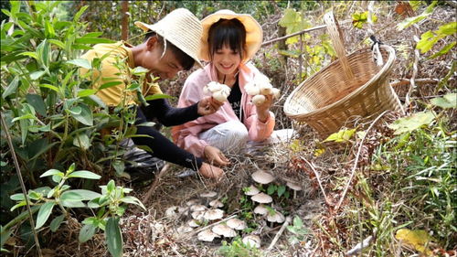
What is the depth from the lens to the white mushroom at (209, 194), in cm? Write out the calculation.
Opposite edges: (199, 195), (217, 194)
Actual size parallel to the image plane ≈ 7.5 cm
Size in the image = √((217 − 199)² + (195 − 194)²) = 18 px
Focal length ≈ 470 px
Distance = focal length × actual size ÷ size in the image = 470 × 7.5 ÷ 18 = 195.8 cm
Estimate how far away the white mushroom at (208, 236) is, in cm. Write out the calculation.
Opposite edges: (196, 236), (219, 236)
Actual size parallel to the image plane ≈ 8.7 cm
Size in the image = 219 − 196 = 23 px
Distance = focal length × actual size ÷ size in the image = 470 × 8.7 ÷ 23 = 177.8 cm
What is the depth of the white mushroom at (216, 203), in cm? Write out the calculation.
Opposite edges: (208, 203), (223, 204)
Actual size parallel to the image plane ≈ 6.3 cm
Size in the image = √((223 − 208)² + (204 − 203)²) = 15 px
Distance = focal length × actual size ÷ size in the image = 470 × 6.3 ÷ 15 = 197.4 cm
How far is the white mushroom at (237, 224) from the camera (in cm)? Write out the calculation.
Opposite edges: (227, 220), (246, 227)
Actual size parallel to the image plane ≈ 7.9 cm
Size in the image = √((246 − 227)² + (227 − 220)²) = 20 px
Distance = focal length × actual size ÷ size in the image = 470 × 7.9 ÷ 20 = 185.7 cm
